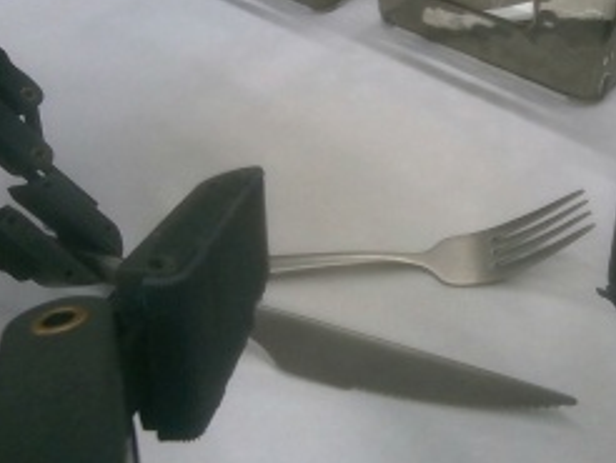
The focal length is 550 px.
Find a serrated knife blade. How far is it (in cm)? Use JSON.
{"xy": [411, 364], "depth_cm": 18.6}
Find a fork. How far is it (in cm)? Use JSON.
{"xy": [449, 254], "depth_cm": 21.4}
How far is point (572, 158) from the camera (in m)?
0.242
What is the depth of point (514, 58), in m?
0.278
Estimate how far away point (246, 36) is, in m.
0.353
